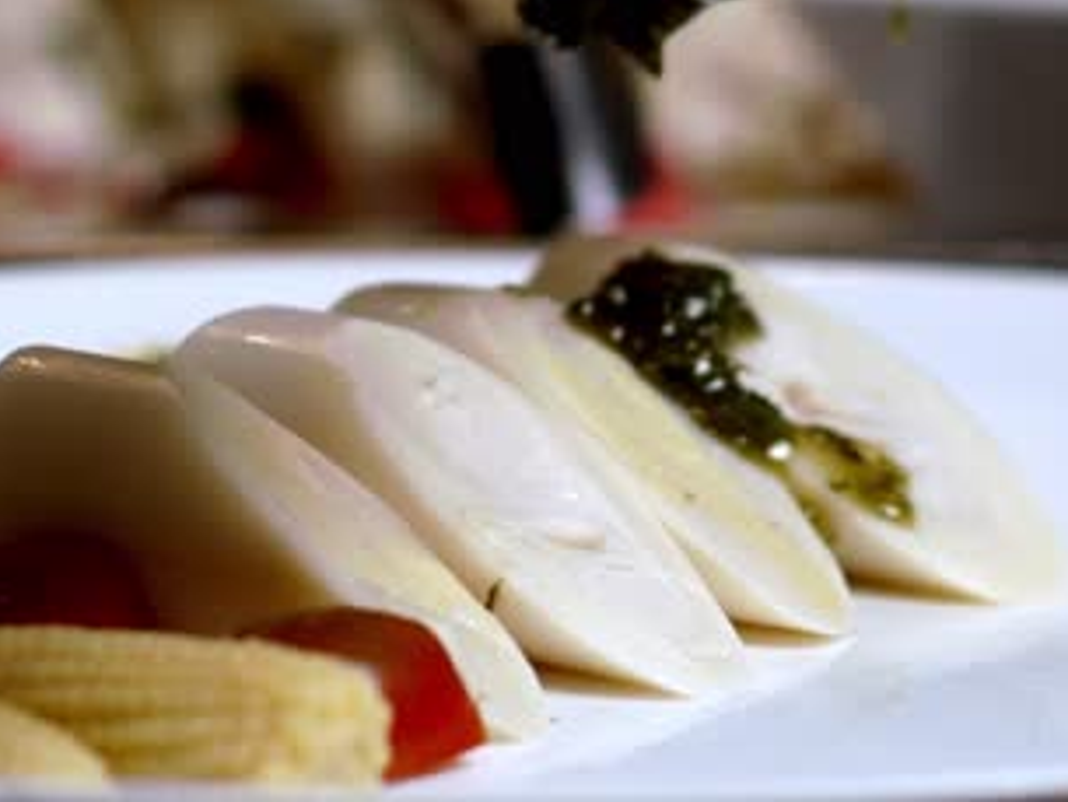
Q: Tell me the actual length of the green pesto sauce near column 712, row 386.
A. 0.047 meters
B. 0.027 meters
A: A.
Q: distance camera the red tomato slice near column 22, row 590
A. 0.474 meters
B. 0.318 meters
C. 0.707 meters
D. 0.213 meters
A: A.
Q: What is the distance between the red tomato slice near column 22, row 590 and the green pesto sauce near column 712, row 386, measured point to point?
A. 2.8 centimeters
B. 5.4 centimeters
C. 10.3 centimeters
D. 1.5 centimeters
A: C.
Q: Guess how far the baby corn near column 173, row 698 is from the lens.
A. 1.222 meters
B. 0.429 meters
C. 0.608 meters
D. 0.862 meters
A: B.
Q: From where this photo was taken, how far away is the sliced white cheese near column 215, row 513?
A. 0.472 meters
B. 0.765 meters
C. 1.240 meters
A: A.
